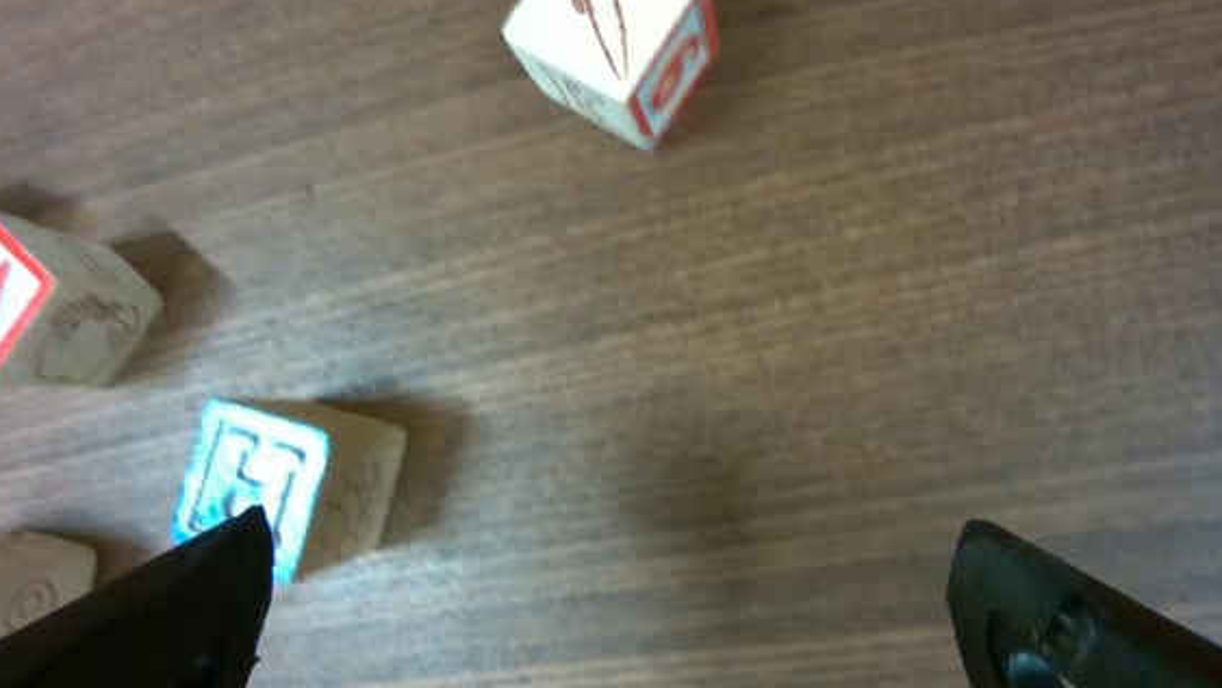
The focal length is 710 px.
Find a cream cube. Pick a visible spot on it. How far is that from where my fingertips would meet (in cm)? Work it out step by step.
Where the fingertips would meet: at (610, 553), depth ≈ 9.5 cm
Cream cube: at (42, 309), depth ≈ 15.9 cm
Ahead = object depth − fingertip depth = 15.9 − 9.5 = 6.4 cm
Right of the fingertips ≈ -12.9 cm
Down from the fingertips ≈ -3.2 cm
Total distance = √(ahead² + right² + down²) = √(6.4² + (-12.9)² + (-3.2)²) = 14.8 cm
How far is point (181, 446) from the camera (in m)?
0.18
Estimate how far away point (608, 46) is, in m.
0.14
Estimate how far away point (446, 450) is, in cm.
16.3
